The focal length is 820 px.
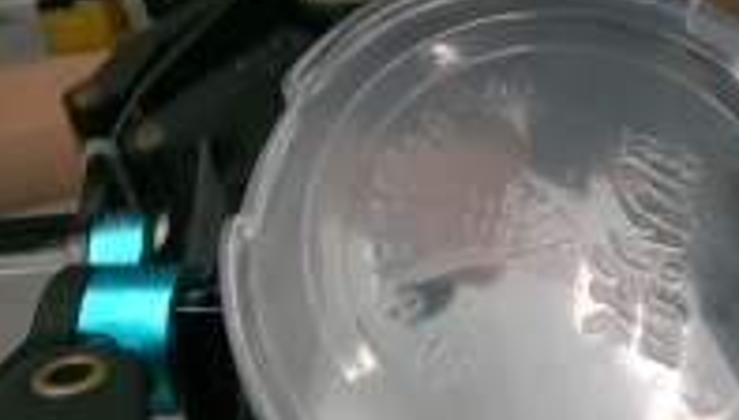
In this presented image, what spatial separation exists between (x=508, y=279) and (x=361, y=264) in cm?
1.6

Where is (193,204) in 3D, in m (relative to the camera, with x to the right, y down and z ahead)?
(-0.027, -0.001, 0.130)

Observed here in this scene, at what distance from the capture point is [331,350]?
8.6 centimetres

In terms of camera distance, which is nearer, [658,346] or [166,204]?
[658,346]

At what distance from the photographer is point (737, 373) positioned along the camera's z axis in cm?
8.1

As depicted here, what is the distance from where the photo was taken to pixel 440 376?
0.280ft

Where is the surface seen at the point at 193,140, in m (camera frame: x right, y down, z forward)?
(-0.031, -0.013, 0.148)

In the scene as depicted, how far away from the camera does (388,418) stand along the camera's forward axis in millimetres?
84

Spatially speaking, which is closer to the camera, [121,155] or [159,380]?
[159,380]

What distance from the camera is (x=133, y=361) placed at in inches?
3.08

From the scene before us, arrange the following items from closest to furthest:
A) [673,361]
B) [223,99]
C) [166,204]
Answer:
1. [673,361]
2. [166,204]
3. [223,99]

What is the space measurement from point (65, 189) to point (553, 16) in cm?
25.0

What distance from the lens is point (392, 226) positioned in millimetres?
91

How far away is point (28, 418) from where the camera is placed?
0.229 ft

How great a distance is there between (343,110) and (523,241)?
2.5cm

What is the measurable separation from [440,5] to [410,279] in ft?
0.10

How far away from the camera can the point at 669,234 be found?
0.282 feet

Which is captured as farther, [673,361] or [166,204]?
[166,204]

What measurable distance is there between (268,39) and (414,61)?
88mm

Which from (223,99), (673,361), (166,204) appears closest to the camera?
(673,361)

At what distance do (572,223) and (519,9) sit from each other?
1.01 inches

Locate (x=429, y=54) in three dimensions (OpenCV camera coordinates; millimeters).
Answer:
(7, -18, 94)

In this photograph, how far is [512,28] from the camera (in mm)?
93
